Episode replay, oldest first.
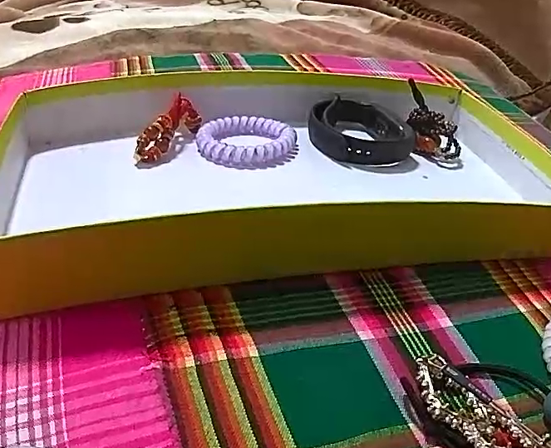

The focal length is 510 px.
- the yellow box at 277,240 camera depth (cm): 17.9
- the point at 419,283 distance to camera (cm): 20.0
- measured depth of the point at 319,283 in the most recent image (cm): 19.3
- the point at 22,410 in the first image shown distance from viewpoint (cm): 13.3
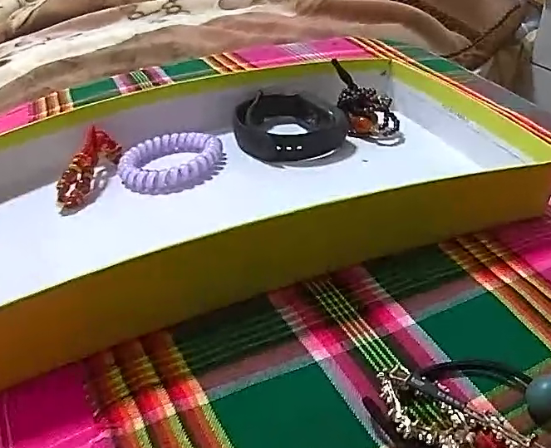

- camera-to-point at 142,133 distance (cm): 27.8
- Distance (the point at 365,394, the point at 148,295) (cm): 7.4
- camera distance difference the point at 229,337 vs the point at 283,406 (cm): 2.4
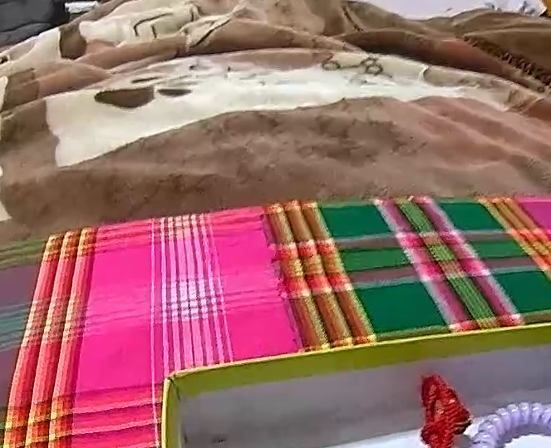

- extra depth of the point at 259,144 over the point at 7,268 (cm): 27.6
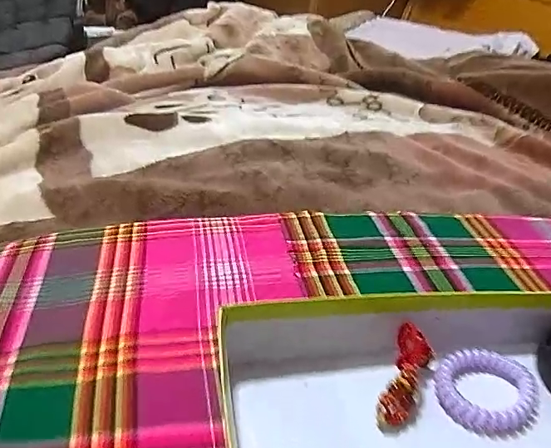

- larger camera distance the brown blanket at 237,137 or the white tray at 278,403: brown blanket
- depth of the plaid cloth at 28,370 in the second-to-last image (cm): 19.5
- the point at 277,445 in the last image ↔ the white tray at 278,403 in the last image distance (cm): 2.4
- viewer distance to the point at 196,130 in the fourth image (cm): 70.5
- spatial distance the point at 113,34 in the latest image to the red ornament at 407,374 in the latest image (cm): 213.5
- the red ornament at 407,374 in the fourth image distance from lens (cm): 20.8
